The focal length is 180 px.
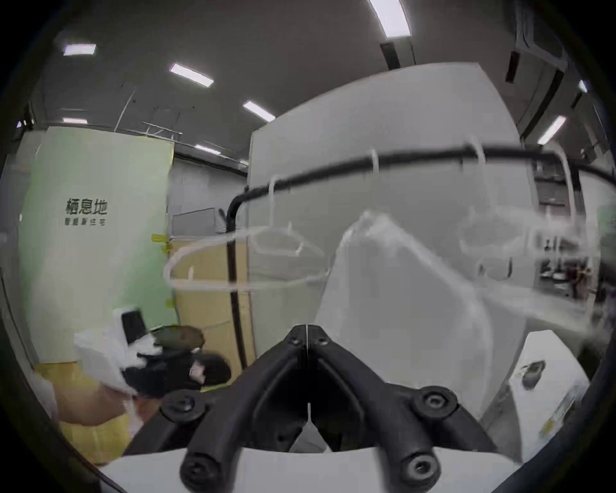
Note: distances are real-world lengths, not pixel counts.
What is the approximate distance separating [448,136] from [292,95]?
11.586 ft

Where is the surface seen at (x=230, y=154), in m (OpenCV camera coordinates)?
(-2.297, -2.727, 4.640)

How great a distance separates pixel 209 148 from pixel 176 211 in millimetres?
1949

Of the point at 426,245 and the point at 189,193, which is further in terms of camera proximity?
the point at 189,193

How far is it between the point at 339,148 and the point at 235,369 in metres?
1.630

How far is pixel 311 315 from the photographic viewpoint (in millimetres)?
679

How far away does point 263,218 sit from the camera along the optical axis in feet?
2.722

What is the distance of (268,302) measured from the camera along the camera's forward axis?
2.734 feet

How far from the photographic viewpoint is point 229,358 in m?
1.179

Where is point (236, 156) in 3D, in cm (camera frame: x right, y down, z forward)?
(-218.4, -274.5, 485.8)

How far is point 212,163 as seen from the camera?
4.366 m

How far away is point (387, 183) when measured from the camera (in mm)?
498

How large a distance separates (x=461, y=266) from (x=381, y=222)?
0.874 ft

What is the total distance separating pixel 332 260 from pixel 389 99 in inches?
23.79

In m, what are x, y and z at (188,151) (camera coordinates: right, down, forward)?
(-3.193, -2.538, 3.752)

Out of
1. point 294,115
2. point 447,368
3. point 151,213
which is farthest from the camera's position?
point 151,213

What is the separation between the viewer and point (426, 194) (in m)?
0.430

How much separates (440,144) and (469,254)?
1.047 ft

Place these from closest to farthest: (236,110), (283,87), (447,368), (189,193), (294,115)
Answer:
(447,368) < (294,115) < (283,87) < (236,110) < (189,193)

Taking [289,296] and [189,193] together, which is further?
[189,193]

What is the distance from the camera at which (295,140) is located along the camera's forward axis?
69.7 cm

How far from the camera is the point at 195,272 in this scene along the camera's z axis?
3.555ft

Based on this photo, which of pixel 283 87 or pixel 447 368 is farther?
pixel 283 87
